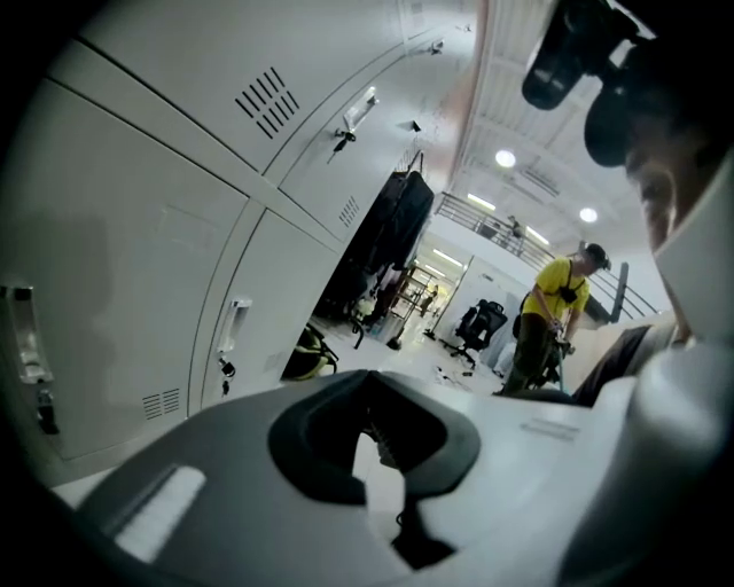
Compute the depth of the spot at pixel column 496, row 232 in camera coordinates. Measure in mm.
About 3482 millimeters
How much more distant than the spot at pixel column 313, row 291 is the office chair at column 476, row 327 (mm)?
About 2194 millimeters
how far is the office chair at column 476, row 327 from the spot at pixel column 223, row 196 in real life
Measure in mm.
About 3293 millimeters
